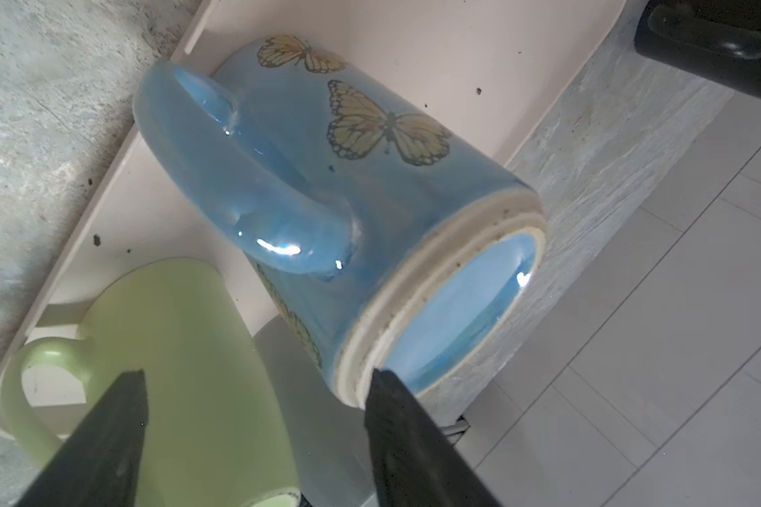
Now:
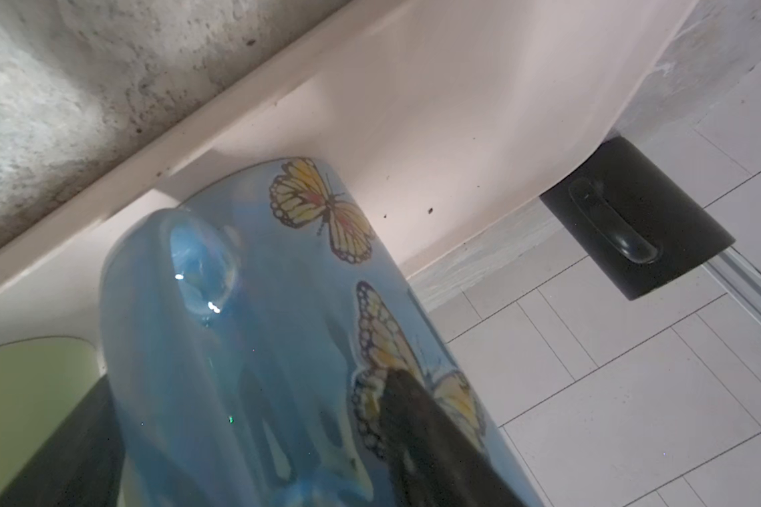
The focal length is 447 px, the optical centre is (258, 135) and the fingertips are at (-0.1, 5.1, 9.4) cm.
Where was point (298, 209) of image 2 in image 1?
[279, 57]
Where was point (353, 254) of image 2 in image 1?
[326, 69]
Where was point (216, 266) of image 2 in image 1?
[224, 106]
